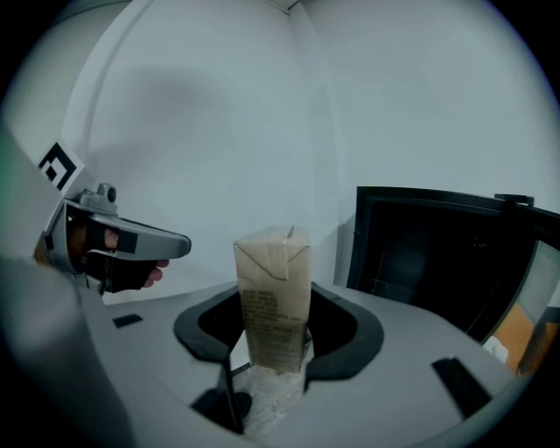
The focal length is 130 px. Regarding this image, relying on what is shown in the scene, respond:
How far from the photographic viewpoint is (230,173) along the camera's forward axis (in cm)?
42.5

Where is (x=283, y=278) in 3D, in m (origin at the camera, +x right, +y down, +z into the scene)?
(0.002, 0.031, 0.065)

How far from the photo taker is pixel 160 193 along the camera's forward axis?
0.294 m

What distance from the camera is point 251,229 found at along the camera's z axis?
507mm

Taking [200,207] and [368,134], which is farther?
[368,134]

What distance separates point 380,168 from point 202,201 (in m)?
0.706

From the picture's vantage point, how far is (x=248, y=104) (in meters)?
0.416

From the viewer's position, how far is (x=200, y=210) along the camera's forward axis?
0.377 m

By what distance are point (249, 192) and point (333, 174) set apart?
408 millimetres

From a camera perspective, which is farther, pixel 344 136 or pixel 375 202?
pixel 344 136

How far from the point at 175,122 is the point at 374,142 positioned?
754mm

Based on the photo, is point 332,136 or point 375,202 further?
point 332,136

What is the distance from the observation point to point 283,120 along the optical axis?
1.735ft

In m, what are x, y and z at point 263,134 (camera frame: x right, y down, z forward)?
(-0.064, -0.346, 0.481)

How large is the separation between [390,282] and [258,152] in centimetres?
79.0

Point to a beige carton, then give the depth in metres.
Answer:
(273, 306), 0.068 metres

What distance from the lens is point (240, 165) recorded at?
1.453 feet

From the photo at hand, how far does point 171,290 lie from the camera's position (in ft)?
1.071
